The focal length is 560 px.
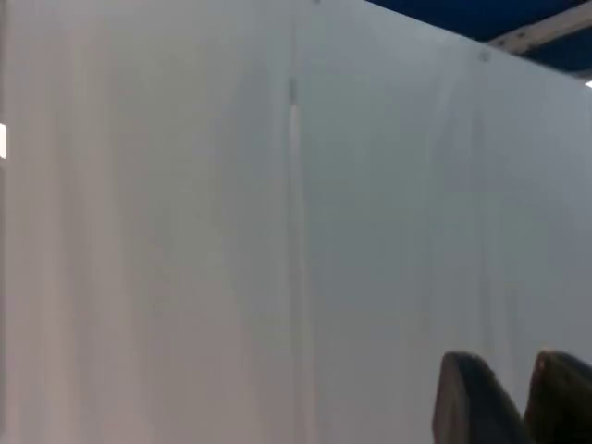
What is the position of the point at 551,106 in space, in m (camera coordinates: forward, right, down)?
(1.162, 0.524, -0.268)

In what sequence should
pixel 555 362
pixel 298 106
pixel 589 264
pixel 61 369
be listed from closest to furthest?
pixel 555 362, pixel 61 369, pixel 298 106, pixel 589 264

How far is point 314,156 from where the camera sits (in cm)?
87.8

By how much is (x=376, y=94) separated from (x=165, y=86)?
1.201 feet

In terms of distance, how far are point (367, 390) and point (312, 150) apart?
379mm

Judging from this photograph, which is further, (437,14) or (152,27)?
(437,14)

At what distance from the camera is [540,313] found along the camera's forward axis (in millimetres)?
1058

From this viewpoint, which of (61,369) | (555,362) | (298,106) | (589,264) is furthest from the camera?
(589,264)

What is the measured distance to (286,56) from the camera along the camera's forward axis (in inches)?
34.37

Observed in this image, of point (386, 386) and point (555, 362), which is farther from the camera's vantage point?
point (386, 386)

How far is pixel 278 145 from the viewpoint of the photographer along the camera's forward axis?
0.85 meters

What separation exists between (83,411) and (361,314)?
417 mm

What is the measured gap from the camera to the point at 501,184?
1064 mm

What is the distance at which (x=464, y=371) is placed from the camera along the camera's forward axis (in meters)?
0.11

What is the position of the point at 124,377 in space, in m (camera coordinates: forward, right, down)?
(0.698, -0.210, 0.172)

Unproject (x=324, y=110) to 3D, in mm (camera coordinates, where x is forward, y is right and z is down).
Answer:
(896, 46, -203)

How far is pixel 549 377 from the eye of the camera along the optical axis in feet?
0.38

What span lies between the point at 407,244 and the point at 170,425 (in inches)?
18.46

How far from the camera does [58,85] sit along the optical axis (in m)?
0.70

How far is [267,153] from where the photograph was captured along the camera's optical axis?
2.746 feet

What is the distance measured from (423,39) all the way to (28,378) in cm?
83.3

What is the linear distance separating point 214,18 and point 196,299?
1.330 feet
